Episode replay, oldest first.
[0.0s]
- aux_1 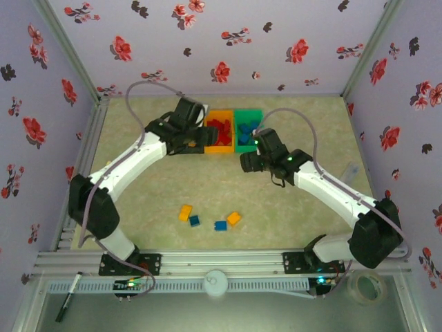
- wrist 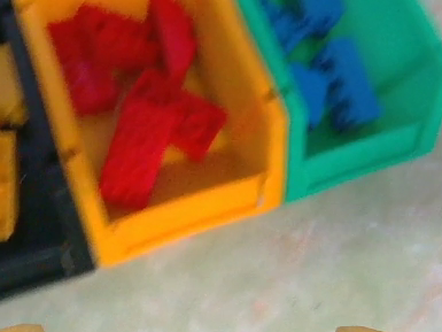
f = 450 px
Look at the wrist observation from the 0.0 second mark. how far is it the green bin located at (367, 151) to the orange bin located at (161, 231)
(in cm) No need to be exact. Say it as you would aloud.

Fifteen centimetres

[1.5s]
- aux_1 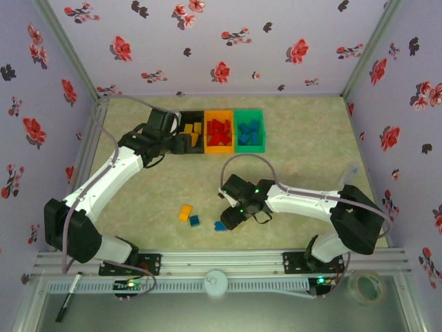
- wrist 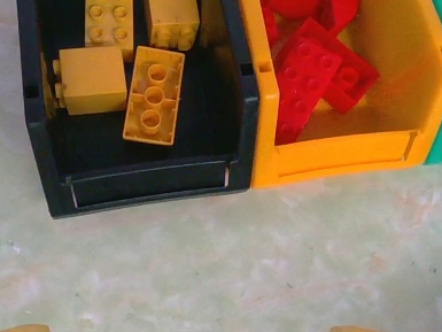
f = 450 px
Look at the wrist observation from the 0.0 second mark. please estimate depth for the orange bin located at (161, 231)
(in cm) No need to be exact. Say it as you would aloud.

Twenty-six centimetres

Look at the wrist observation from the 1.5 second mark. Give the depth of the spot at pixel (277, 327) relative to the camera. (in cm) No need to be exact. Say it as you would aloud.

Twenty-nine centimetres

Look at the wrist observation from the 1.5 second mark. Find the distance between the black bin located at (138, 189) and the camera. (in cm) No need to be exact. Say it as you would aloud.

Twenty-six centimetres

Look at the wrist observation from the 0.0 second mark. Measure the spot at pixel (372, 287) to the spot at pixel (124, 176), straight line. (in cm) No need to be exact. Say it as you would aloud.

Nineteen centimetres

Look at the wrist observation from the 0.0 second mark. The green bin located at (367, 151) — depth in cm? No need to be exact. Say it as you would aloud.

Thirty centimetres

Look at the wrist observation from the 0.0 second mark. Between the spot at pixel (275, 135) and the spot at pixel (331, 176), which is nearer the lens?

The spot at pixel (275, 135)

